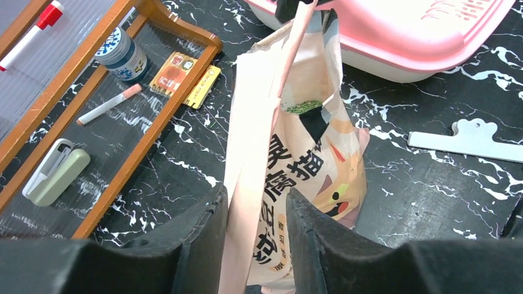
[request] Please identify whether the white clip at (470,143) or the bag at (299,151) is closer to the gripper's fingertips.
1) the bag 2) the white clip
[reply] 1
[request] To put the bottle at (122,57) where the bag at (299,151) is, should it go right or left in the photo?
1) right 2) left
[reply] 1
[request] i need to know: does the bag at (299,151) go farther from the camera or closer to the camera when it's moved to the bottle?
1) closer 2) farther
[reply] 2
